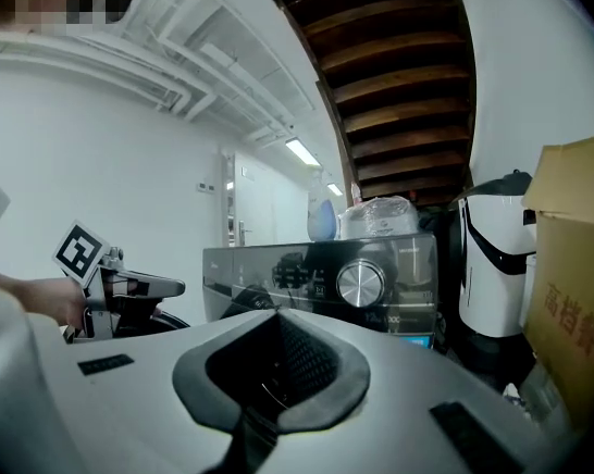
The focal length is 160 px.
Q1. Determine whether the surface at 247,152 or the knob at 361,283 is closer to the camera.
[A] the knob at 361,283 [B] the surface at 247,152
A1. A

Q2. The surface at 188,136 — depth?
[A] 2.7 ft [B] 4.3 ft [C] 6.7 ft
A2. B

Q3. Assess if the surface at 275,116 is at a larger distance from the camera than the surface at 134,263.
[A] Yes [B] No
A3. A

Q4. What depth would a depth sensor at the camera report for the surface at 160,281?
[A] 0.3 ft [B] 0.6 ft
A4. B

